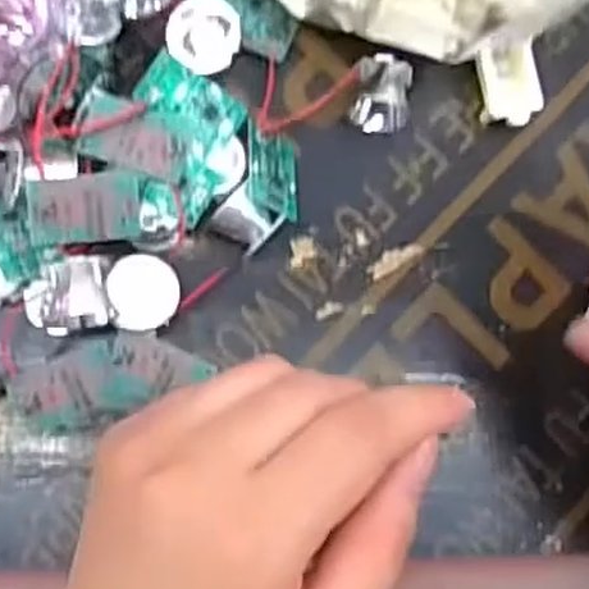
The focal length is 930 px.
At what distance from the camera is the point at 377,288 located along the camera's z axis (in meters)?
0.310

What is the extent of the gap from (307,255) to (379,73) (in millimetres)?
64

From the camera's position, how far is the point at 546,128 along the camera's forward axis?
326 mm

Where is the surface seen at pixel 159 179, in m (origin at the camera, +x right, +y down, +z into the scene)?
(-0.041, -0.035, 0.282)

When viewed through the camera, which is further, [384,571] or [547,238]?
[547,238]

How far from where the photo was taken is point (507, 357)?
31.2 cm

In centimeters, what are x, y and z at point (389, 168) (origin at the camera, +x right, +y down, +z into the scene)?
(3.3, -4.3, 31.8)

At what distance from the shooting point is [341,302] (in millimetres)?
307

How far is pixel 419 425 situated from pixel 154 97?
13.1 cm

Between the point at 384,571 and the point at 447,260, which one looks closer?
the point at 384,571

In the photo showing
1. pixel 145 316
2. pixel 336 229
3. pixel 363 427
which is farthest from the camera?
pixel 336 229

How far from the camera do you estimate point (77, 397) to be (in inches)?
11.26

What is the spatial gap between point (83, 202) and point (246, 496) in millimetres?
112

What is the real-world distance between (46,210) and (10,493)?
3.43 inches

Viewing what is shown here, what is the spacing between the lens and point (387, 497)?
22.5 cm

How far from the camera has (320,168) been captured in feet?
1.033

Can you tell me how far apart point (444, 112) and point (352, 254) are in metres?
0.062

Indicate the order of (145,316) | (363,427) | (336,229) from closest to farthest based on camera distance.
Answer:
(363,427) < (145,316) < (336,229)

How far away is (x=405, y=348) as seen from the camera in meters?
0.308

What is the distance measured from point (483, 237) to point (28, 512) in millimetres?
174

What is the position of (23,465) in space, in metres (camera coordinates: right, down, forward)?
(-0.083, 0.053, 0.283)

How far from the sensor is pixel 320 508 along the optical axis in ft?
0.688

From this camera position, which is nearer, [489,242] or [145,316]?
[145,316]
